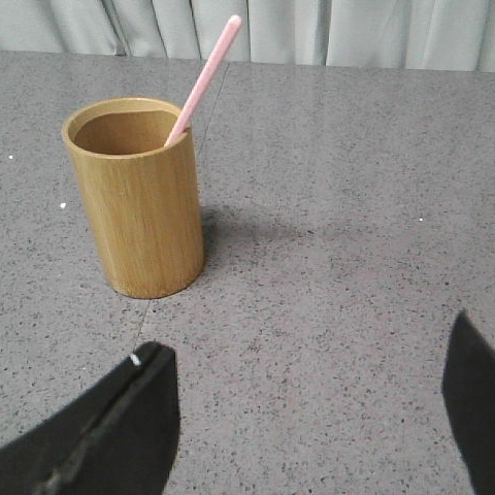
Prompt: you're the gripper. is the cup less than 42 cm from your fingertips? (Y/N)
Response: Y.

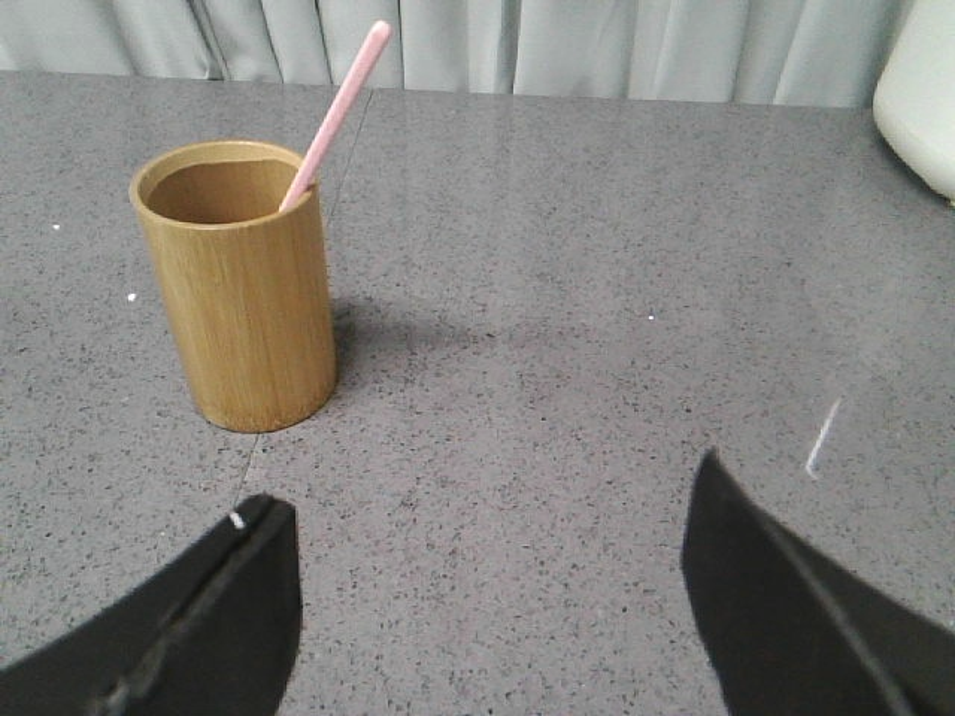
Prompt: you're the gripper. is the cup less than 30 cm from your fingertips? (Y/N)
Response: Y.

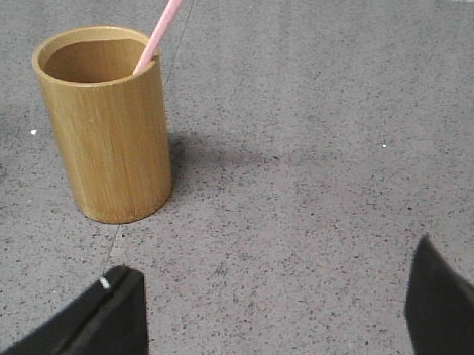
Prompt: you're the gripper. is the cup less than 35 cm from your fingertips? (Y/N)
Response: Y.

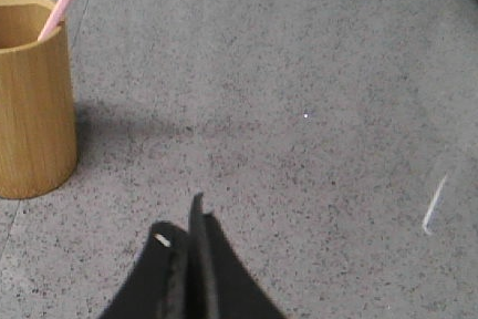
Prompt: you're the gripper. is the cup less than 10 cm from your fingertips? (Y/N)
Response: N.

